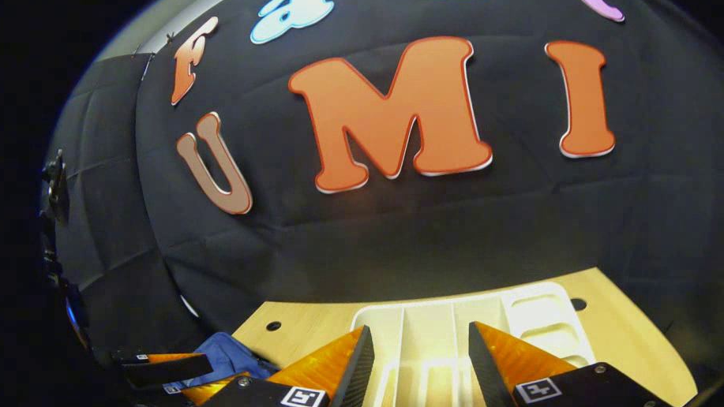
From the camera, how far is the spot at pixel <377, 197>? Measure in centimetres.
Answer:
51.2
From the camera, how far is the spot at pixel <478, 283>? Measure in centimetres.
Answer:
51.8
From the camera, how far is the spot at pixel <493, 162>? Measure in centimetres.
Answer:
40.4
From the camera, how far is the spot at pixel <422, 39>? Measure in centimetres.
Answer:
35.9
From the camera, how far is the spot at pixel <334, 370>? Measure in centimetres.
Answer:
10.9
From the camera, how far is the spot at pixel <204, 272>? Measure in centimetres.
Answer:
82.2
